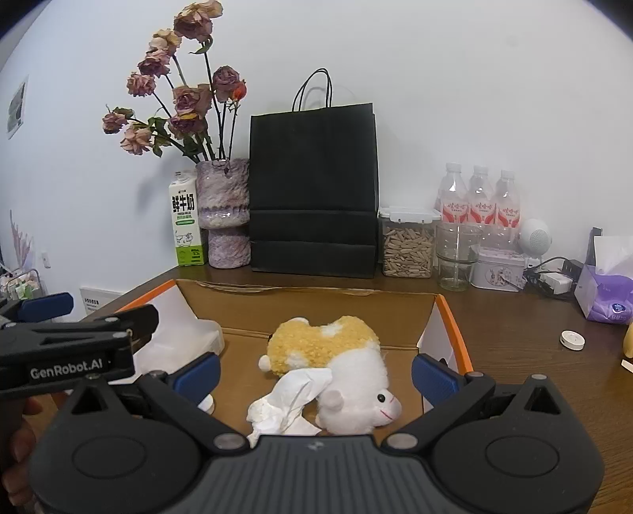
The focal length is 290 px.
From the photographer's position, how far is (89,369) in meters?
0.091

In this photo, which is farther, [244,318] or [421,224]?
[421,224]

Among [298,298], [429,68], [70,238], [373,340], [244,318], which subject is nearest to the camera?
[373,340]

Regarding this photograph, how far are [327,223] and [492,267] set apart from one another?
0.322 m

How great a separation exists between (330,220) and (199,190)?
0.965ft

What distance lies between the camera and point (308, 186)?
533mm

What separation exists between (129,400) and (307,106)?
0.666 m

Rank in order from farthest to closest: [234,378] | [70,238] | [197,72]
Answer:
[70,238]
[197,72]
[234,378]

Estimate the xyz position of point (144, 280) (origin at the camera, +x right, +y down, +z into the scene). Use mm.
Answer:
(-591, -17, 879)

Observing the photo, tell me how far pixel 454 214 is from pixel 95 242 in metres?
1.192

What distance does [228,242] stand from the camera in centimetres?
62.1

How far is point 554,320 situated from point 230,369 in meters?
0.473

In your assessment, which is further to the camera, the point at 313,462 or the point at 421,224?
the point at 421,224

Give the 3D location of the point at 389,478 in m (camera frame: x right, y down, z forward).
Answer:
(0.013, 0.035, 0.045)

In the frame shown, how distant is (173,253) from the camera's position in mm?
805

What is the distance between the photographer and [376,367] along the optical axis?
226 mm

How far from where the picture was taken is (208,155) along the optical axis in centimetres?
56.1

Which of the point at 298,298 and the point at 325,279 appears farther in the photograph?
the point at 325,279

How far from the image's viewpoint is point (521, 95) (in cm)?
43.0

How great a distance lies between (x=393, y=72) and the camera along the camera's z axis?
1.635 feet

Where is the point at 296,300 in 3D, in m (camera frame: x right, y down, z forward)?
(-0.024, 0.016, 0.331)

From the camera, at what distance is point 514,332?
13.35 inches

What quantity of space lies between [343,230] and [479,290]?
10.89 inches
